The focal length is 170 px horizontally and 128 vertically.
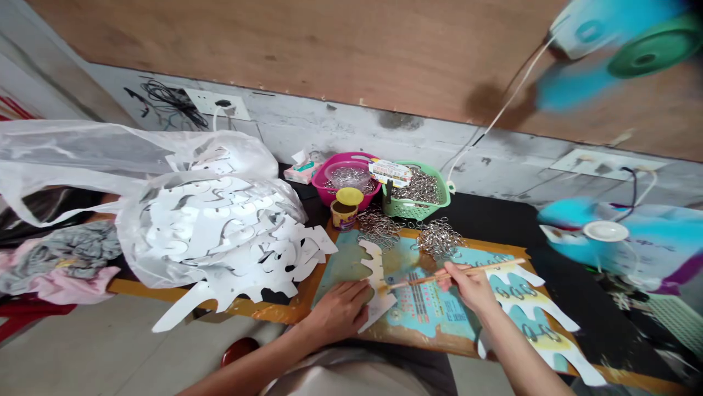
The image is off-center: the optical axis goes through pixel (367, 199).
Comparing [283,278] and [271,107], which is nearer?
[283,278]

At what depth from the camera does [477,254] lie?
1.589 feet

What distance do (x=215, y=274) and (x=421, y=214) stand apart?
0.504 metres

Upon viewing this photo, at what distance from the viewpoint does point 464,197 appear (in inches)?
48.47

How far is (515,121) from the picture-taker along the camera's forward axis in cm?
44.2

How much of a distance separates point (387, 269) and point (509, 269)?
32.7 cm

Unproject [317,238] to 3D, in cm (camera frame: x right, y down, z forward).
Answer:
(-12.7, 13.0, 43.6)

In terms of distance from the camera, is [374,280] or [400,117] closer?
[374,280]

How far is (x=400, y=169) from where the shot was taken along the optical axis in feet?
1.897

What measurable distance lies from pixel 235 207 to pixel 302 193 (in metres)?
0.270

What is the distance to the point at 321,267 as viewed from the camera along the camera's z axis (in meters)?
0.398

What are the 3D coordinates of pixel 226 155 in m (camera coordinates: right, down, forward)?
(-0.393, -0.164, 0.479)

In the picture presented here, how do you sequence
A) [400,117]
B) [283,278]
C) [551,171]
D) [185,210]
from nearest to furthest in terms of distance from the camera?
[185,210], [283,278], [400,117], [551,171]

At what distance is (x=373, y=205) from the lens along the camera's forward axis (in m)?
0.574

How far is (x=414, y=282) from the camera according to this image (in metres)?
0.334

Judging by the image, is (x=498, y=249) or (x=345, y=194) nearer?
(x=345, y=194)

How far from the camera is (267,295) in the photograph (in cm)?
34.4

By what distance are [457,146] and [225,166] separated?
0.669m

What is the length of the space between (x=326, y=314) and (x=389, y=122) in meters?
0.614

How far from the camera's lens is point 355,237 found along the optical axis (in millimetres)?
476

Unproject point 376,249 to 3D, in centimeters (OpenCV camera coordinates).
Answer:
(2.4, 17.0, 44.4)

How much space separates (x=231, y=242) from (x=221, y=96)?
0.577 meters

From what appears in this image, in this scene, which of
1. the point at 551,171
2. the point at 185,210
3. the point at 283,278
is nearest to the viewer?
the point at 185,210
